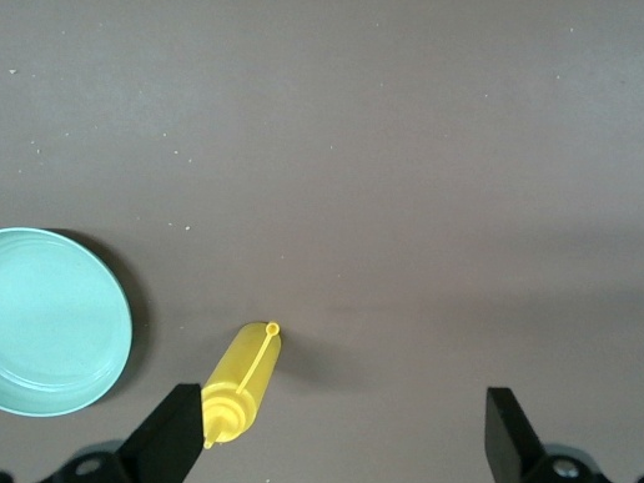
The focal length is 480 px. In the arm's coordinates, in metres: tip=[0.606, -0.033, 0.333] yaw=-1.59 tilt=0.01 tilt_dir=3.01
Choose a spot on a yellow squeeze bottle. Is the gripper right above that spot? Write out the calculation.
Yellow squeeze bottle: at (232, 393)
Spot straight below the gripper: (367, 240)
Error right in the picture: about -0.101 m
Error up in the picture: about -0.094 m
Picture right, in the arm's axes = (cos(yaw), sin(yaw)) = (cos(-1.59), sin(-1.59)) = (-0.019, -1.000)
Picture up, in the arm's axes = (-sin(yaw), cos(yaw)) = (1.000, -0.019)
Move = error right * picture right + error up * picture up = -0.101 * (-0.019, -1.000) + (-0.094) * (1.000, -0.019) = (-0.092, 0.103) m
Target = tip + move = (0.606, -0.033) + (-0.092, 0.103) = (0.514, 0.070) m
Length of the move = sqrt((-0.092)^2 + 0.103^2) = 0.138 m
Lined up (within 0.02 m)? 0.138 >= 0.02, so no
